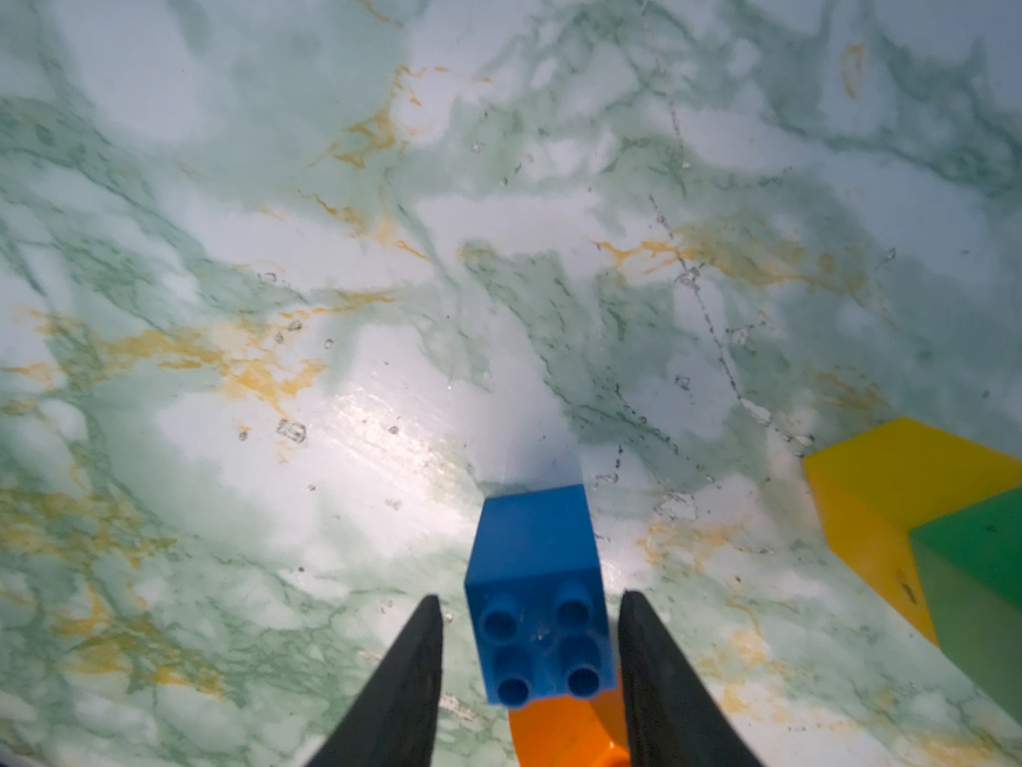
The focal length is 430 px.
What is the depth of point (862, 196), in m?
0.12
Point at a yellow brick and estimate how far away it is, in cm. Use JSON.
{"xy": [902, 475], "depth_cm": 11.0}
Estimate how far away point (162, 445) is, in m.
0.13
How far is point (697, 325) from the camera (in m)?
0.12
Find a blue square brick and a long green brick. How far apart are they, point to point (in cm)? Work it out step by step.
Blue square brick: at (536, 597), depth: about 9.6 cm
Long green brick: at (1013, 560), depth: about 8.1 cm
Offset in the image plane: about 9.1 cm
Depth offset = 9.6 - 8.1 = 1.5 cm
Distance = sqrt(offset in the image plane^2 + depth offset^2) = sqrt(9.1^2 + 1.5^2) = 9.2 cm
